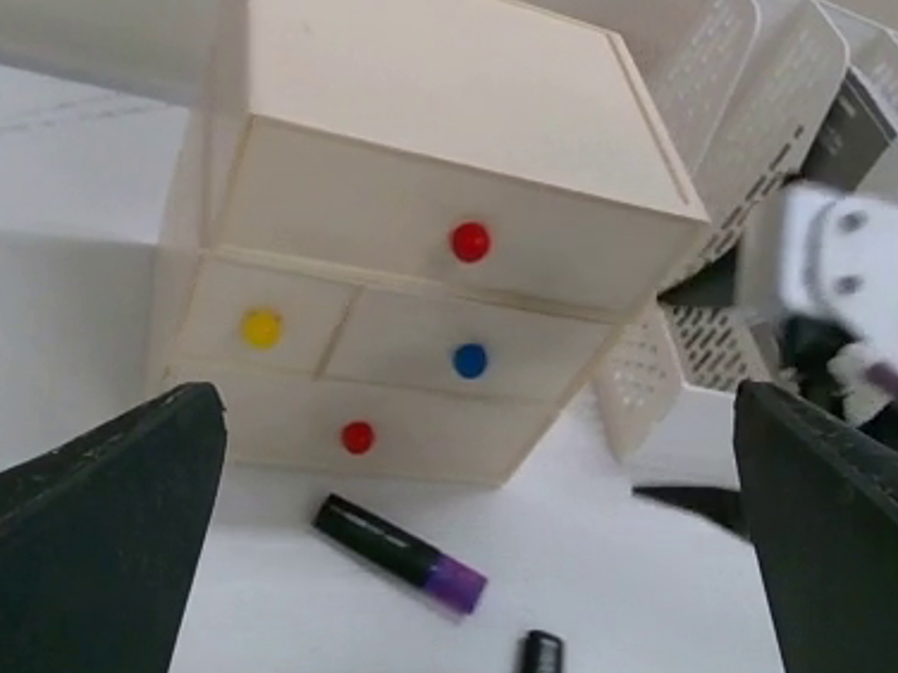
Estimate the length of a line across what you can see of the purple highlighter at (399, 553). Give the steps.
Physical size ≈ 10.3 cm
Endpoints: (319, 508), (479, 598)
Size in pixels = √((479 - 319)² + (598 - 508)²) = 184 px
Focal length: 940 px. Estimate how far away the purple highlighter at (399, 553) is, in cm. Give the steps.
Distance = focal length · physical size / size in pixels = 940 · 10.3 / 184 = 52.6 cm
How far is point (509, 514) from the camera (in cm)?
59.2
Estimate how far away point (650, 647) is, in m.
0.57
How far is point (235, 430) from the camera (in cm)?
51.1
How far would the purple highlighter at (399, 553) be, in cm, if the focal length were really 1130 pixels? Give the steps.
Distance = focal length · physical size / size in pixels = 1130 · 10.3 / 184 = 63.3 cm
